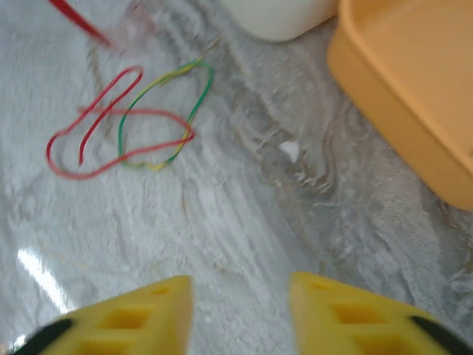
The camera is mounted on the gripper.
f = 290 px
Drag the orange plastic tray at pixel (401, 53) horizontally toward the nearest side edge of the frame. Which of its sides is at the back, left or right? left
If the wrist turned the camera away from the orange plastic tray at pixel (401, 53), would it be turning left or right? left
